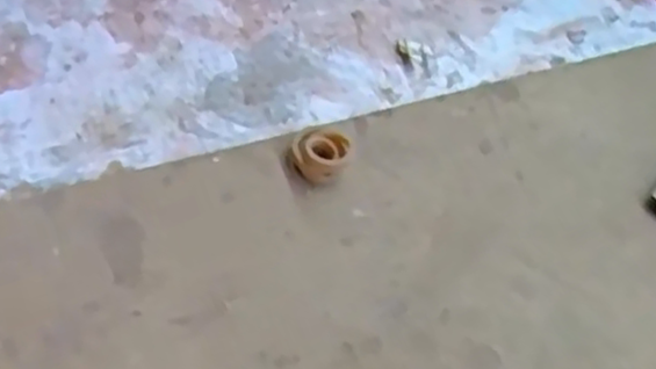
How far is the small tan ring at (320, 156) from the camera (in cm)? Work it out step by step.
Endpoints: (290, 150), (350, 150)
Physical size: about 2.3 cm
Size in the image = 350 - 290 = 60 px
Focal length: about 810 px
Depth = focal length * physical size / size in the image = 810 * 2.3 / 60 = 31.0 cm
